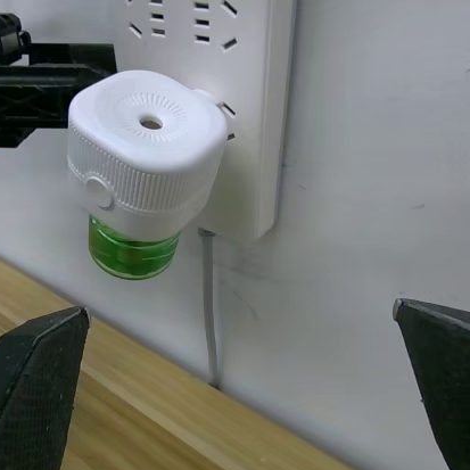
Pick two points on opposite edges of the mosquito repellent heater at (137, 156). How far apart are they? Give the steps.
Actual size ≈ 8.1 cm
Opposite edges: (102, 269), (163, 75)
Size in the image = √((163 − 102)² + (269 − 75)²) = 203 px
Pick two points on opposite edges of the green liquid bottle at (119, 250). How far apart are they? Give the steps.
Actual size ≈ 3.6 cm
Opposite edges: (89, 244), (171, 260)
Size in the image = √((171 − 89)² + (260 − 244)²) = 84 px
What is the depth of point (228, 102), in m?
0.189
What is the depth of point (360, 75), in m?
0.182
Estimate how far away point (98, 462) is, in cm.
33.3
